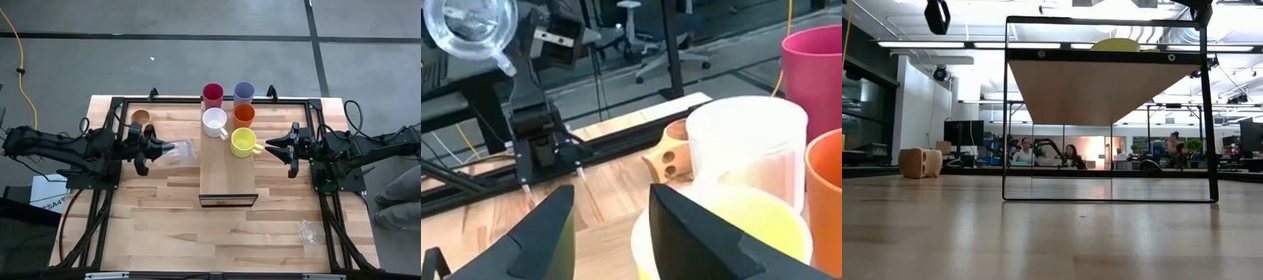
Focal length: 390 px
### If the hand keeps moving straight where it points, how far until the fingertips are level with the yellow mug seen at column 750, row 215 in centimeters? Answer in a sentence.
For the fingertips to be even with the yellow mug seen at column 750, row 215, the arm must advance 9.2 centimetres.

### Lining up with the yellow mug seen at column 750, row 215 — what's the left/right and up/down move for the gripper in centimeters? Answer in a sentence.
In its own frame, the gripper should go toward the yellow mug seen at column 750, row 215 by 8.5 centimetres to the right and 6.4 centimetres down.

